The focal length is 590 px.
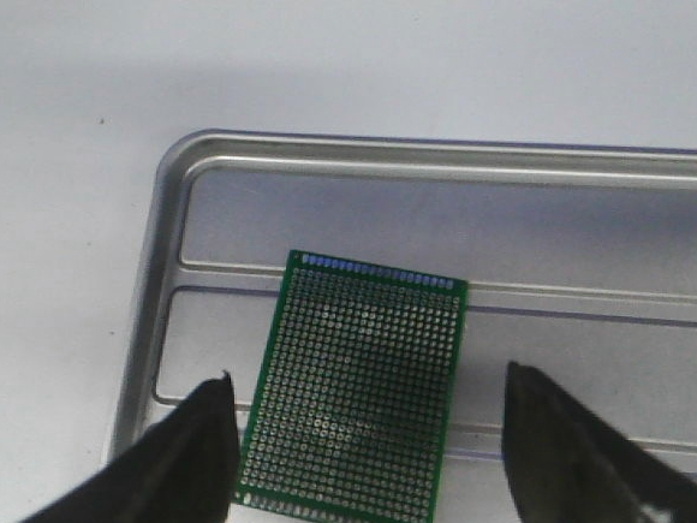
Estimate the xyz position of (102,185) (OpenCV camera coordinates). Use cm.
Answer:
(-8.9, -2.8, 21.8)

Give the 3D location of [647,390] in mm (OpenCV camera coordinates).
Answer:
(91, 39, 180)

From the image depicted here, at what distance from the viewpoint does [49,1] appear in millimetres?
244

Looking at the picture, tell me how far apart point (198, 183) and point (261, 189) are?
0.074 feet

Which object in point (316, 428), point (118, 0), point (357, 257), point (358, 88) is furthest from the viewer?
point (118, 0)

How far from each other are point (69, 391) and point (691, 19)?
0.841ft

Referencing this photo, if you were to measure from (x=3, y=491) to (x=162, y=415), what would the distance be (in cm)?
5.5

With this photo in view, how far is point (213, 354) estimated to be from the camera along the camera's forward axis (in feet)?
0.634

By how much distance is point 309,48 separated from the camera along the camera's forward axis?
228mm

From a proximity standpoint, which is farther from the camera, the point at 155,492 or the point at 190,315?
the point at 190,315

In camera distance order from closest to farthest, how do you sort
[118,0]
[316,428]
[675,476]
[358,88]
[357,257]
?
1. [675,476]
2. [316,428]
3. [357,257]
4. [358,88]
5. [118,0]

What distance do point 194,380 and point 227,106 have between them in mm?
101

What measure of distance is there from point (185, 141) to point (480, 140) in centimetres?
10.3

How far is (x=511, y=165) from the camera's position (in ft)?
0.666

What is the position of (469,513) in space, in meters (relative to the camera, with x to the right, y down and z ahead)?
(0.035, 0.074, 0.174)

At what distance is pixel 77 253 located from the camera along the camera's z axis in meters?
0.211

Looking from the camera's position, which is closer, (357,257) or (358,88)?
(357,257)

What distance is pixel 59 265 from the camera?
0.210 metres

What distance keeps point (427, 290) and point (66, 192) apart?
0.443ft

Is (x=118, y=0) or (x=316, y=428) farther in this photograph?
(x=118, y=0)

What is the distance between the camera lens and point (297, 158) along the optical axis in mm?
210

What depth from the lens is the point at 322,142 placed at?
206 mm

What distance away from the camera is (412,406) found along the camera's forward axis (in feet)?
0.585
